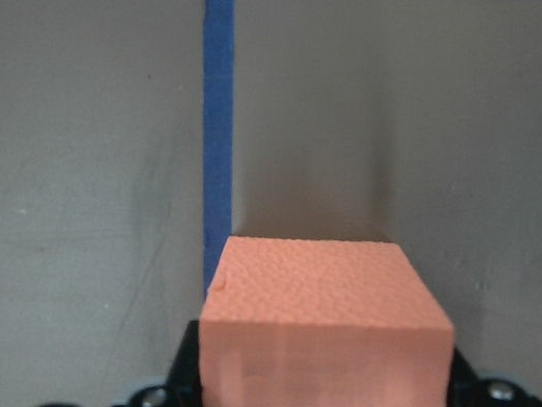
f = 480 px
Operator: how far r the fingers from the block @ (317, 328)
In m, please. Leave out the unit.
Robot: 0.057
